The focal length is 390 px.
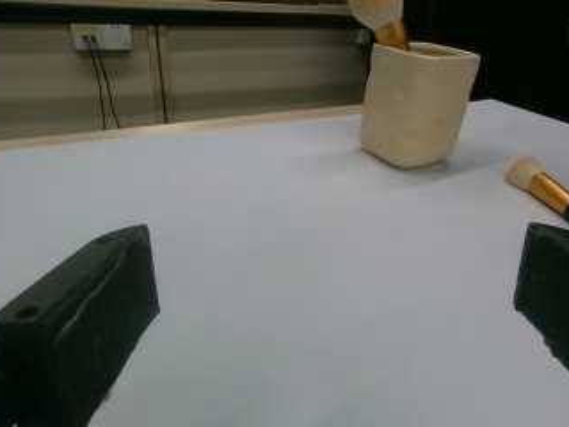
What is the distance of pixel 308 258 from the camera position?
25.5 cm

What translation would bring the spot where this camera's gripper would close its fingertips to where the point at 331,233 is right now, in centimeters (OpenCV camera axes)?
(2.1, 0.7, 16.8)

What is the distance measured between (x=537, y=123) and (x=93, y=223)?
597 millimetres

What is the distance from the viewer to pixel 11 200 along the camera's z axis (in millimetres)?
298

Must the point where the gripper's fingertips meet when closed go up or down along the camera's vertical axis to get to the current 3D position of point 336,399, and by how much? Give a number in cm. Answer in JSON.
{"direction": "down", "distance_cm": 7.5}

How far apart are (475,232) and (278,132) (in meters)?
0.251

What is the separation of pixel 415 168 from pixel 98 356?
363 millimetres

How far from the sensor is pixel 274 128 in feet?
1.524

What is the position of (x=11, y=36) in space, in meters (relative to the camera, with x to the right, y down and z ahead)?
(-0.808, -0.524, 1.163)

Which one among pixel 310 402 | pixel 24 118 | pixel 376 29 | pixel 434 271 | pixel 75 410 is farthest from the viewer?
pixel 24 118

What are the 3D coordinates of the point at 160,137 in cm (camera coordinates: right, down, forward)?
(-13.4, -8.2, 42.2)

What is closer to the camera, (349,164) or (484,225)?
(484,225)

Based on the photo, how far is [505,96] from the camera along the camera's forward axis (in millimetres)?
1054

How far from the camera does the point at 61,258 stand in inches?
9.53

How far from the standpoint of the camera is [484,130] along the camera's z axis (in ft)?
1.663

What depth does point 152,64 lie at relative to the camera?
139.8 centimetres

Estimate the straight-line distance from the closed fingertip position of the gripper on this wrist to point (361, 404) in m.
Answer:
0.097

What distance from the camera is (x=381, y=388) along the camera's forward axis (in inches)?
6.91

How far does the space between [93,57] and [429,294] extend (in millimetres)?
1398

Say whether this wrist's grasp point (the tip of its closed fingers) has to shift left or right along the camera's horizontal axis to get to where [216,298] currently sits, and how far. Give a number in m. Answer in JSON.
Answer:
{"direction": "left", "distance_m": 0.052}

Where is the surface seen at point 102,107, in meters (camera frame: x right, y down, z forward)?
(-0.641, -0.373, 1.377)

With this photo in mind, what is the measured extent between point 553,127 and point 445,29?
35.17 inches

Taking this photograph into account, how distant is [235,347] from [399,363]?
3.19 inches

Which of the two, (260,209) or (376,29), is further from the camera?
(376,29)

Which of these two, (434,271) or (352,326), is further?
(434,271)

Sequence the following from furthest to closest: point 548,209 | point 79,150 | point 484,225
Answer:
point 79,150 → point 548,209 → point 484,225

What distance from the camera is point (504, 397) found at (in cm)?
17.4
